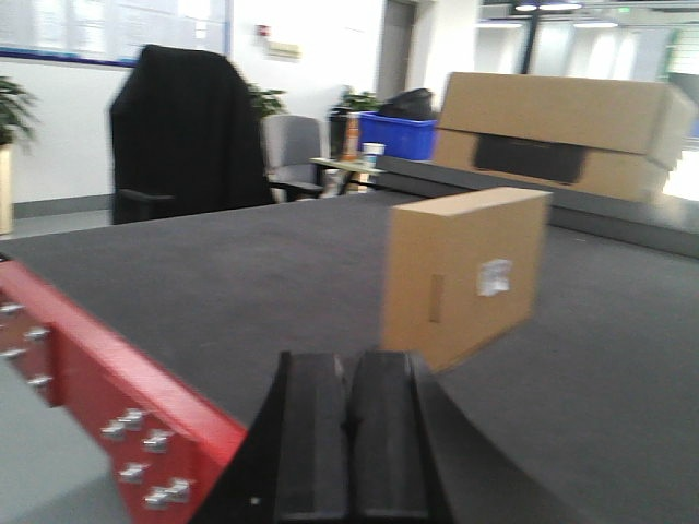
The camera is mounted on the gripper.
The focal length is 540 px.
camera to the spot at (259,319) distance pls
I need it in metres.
0.570 metres
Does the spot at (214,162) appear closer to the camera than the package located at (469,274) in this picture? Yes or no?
No
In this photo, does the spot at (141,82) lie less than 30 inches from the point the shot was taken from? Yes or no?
No
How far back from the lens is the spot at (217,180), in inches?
72.1 inches
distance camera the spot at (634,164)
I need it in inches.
41.5 inches
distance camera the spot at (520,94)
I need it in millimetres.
1153 millimetres
